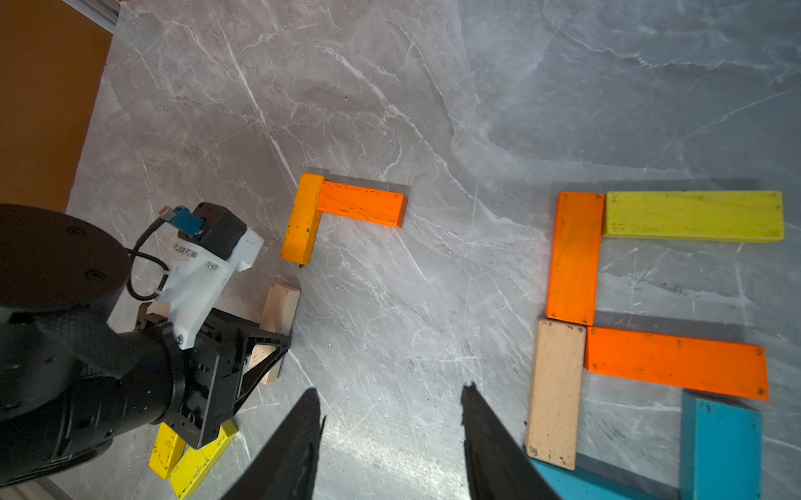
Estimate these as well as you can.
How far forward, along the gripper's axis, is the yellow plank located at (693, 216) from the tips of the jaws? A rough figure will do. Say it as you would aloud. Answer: Eleven centimetres
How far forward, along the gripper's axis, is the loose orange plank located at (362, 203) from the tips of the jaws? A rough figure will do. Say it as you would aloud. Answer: Twenty centimetres
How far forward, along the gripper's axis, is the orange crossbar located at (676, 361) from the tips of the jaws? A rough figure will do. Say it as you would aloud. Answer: Seven centimetres
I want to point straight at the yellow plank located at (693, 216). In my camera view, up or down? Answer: Up
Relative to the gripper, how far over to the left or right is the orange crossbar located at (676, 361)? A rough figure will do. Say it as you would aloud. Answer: Eighteen centimetres to the right
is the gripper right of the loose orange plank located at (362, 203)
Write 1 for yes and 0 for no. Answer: 1
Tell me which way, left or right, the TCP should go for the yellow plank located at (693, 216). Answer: Right
